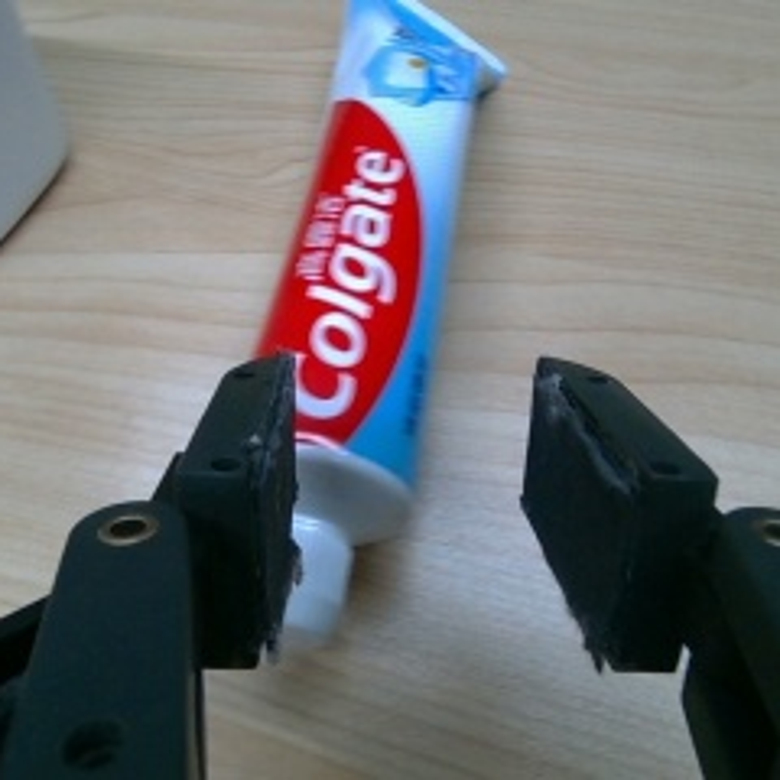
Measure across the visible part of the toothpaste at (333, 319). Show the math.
True span ≈ 3.2 cm
Edges: (273, 307), (432, 340)
Span in pixels = √((432 − 273)² + (340 − 307)²) = 162 px
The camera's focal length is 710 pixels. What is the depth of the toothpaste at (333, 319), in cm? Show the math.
Depth = focal length × true span / span in pixels = 710 × 3.2 / 162 = 14.0 cm
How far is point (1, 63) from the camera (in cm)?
18.0
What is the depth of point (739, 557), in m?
0.066
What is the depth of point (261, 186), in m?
0.210
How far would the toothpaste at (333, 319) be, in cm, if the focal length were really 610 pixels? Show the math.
Depth = focal length × true span / span in pixels = 610 × 3.2 / 162 = 12.0 cm
